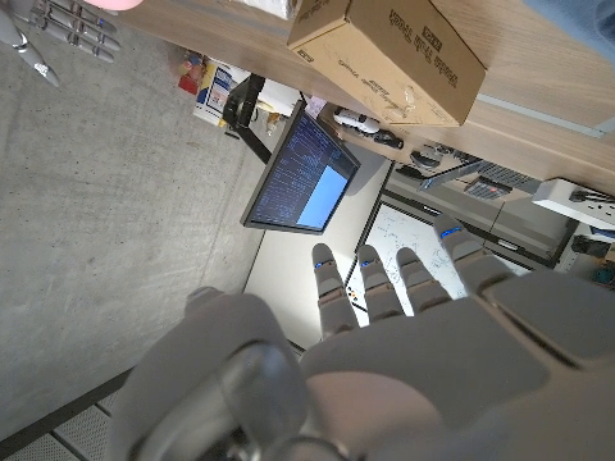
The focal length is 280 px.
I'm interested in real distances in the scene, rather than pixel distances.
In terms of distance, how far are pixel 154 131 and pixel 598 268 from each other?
2707 mm

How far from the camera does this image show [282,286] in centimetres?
265.0

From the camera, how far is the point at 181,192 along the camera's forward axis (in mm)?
1544

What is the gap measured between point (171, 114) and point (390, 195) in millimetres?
1517

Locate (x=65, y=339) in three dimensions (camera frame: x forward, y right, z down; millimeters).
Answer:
(1234, -1043, 438)

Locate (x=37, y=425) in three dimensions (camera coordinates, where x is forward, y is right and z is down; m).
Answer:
(1.234, -1.179, 0.788)

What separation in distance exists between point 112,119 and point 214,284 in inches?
54.01

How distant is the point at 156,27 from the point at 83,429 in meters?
1.56

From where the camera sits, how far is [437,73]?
0.33m

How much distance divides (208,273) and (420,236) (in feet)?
5.19

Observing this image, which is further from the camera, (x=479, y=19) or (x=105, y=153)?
(x=105, y=153)

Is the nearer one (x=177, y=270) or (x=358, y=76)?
(x=358, y=76)

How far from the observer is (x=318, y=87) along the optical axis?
0.69m

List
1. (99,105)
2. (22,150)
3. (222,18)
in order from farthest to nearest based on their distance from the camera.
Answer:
(99,105) > (22,150) > (222,18)

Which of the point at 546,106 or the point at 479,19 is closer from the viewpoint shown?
the point at 479,19

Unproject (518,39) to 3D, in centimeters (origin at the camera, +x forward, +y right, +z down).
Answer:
(29.2, 21.4, -17.8)

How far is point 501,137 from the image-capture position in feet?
1.66

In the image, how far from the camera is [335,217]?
2.36m

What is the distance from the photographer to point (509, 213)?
1.95 meters

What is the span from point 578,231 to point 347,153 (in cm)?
170.2

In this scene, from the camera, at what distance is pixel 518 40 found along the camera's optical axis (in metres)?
0.29

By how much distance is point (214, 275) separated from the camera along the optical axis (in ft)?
7.12

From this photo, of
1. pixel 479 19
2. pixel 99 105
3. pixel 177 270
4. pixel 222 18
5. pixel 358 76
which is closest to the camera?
pixel 479 19
